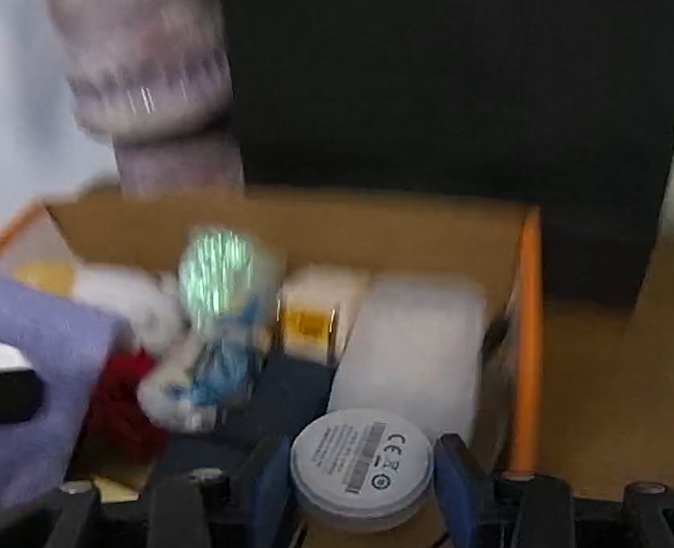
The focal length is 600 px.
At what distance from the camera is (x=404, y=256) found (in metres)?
0.321

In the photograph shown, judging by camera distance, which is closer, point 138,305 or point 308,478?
point 308,478

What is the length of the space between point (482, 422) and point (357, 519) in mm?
145

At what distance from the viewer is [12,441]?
24.7 centimetres

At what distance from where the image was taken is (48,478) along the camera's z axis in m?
0.246

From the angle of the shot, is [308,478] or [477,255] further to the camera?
[477,255]

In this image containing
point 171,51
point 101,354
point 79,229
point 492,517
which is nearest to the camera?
point 492,517

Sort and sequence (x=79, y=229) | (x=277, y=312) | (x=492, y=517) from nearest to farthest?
(x=492, y=517) → (x=277, y=312) → (x=79, y=229)

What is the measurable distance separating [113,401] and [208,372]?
5.1cm

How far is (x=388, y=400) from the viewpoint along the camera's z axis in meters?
0.254

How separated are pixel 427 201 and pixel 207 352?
0.152 m

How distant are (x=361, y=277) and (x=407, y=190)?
59 millimetres

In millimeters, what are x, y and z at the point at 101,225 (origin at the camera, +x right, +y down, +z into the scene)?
(-155, -33, 372)

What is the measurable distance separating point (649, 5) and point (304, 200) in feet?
0.668

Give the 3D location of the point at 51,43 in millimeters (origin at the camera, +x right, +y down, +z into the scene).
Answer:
(-277, -225, 503)

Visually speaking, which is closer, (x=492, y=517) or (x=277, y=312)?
(x=492, y=517)

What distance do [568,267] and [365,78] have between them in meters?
0.155

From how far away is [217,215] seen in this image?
342 mm

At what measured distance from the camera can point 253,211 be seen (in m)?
0.335

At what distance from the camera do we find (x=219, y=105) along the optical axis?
37.8cm

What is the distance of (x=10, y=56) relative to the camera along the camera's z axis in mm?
530

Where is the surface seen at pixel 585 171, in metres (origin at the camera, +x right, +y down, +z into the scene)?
(0.127, -0.054, 0.288)

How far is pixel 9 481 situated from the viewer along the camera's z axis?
0.238 metres
